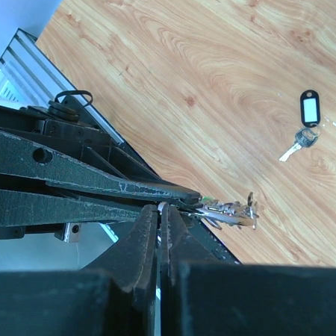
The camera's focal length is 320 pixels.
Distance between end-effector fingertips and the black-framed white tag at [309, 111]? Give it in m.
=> About 0.335 meters.
